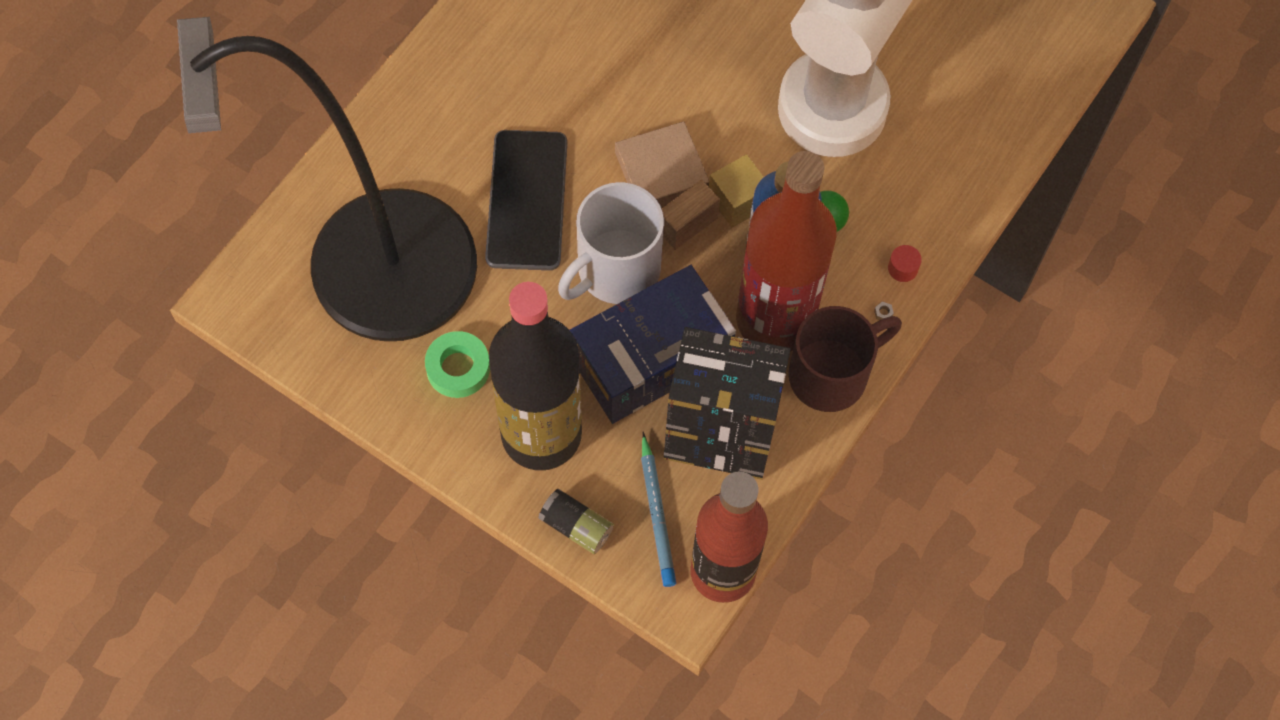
- Can you tell how far the mug @ (836,356) is from the camera (m)?
- 1.77 metres
- Can you tell how far the marker @ (657,515) is from the camera (m)?
- 1.69 metres
- Can you tell how far the bottle @ (729,540) is from the camera (m)?
- 1.53 metres
- Can you tell how far the spot at pixel (741,381) is from the camera (m)?
- 1.59 metres
